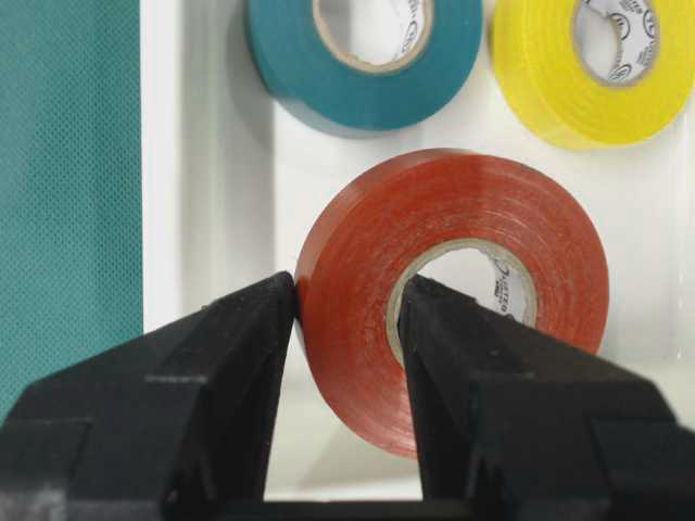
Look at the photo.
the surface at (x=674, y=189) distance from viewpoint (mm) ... 271
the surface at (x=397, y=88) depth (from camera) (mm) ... 212
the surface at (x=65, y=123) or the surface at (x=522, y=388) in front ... surface at (x=522, y=388)
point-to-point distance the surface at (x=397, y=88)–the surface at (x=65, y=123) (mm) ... 98
